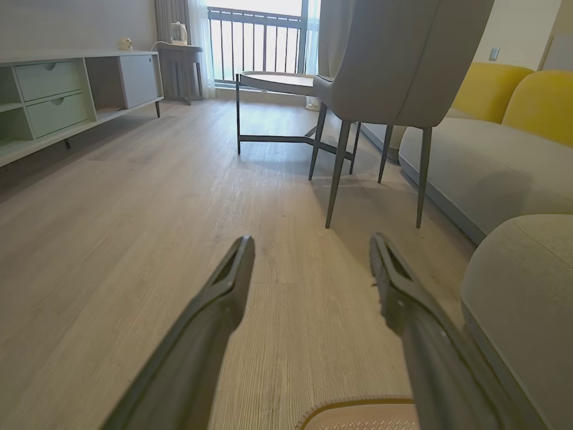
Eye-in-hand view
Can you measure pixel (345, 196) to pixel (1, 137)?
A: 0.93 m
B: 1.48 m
B: 1.48 m
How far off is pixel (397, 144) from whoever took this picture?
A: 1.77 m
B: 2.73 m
A: 1.77 m
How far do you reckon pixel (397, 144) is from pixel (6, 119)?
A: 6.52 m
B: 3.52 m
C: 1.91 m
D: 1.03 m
C: 1.91 m
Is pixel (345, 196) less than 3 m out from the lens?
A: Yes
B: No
A: Yes
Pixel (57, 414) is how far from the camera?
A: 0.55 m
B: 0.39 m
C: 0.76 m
A: 0.55 m
